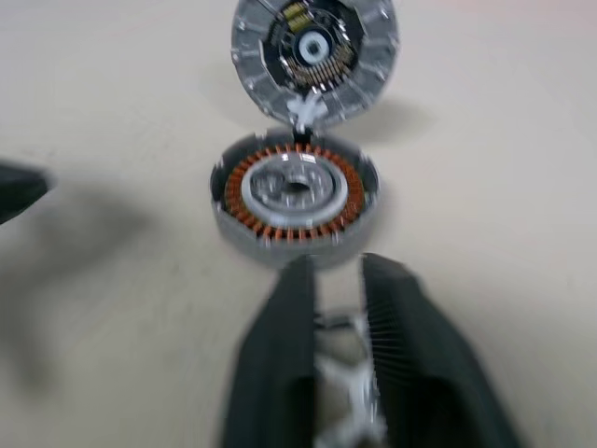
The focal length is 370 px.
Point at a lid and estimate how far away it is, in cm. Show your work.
Position in the image: (313, 60)
Edges: (236, 66), (392, 66)
Span in the image = 392 - 236 = 156 px
True span ≈ 8.9 cm
Depth = focal length × true span / span in the image = 370 × 8.9 / 156 = 21.1 cm
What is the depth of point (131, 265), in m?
0.20
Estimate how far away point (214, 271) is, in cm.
19.6
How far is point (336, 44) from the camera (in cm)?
20.8
